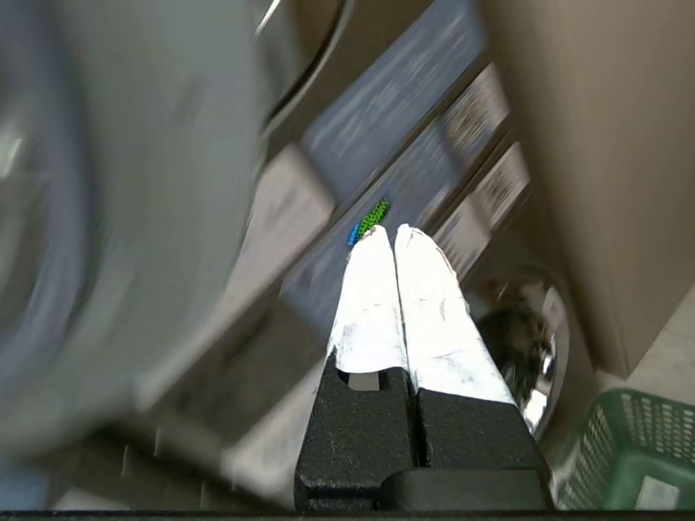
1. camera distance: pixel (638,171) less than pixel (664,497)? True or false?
True.
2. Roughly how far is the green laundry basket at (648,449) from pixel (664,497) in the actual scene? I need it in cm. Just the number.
11.4
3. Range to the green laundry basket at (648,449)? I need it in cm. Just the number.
119.1
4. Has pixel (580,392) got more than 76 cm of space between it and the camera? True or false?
True.
